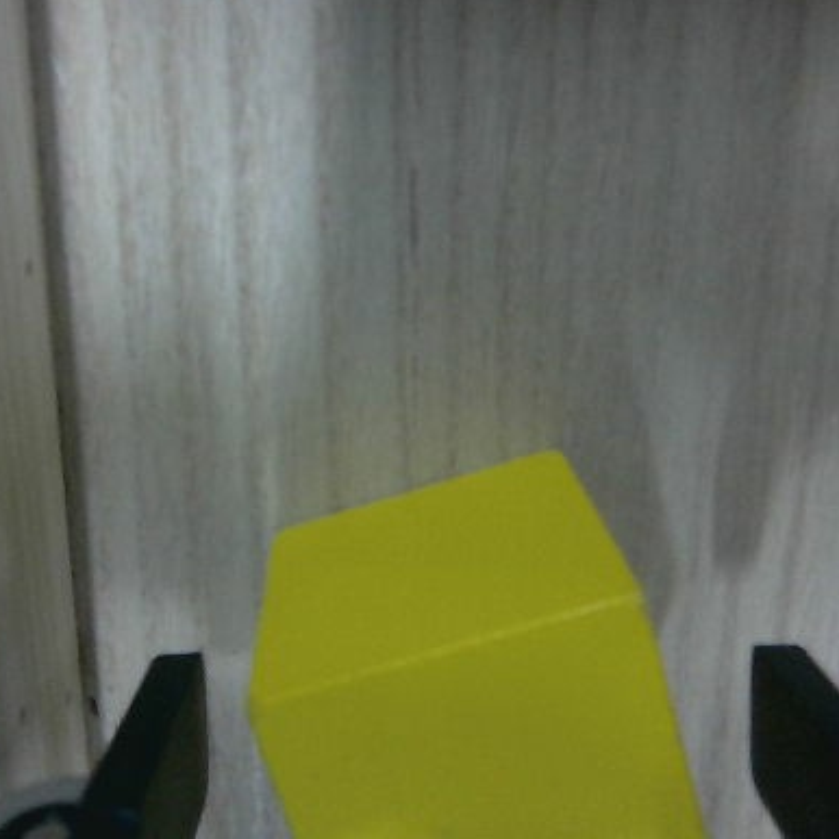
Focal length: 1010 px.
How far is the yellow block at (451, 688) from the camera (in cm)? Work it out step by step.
Real size ~ 4.8 cm
Edges: (259, 737), (653, 637)
Size in the image = sqrt((653 - 259)**2 + (737 - 637)**2) = 406 px
Depth = focal length * real size / size in the image = 1010 * 4.8 / 406 = 11.9 cm
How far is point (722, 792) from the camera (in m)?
0.184
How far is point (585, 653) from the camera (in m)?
0.119
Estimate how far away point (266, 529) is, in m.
0.166
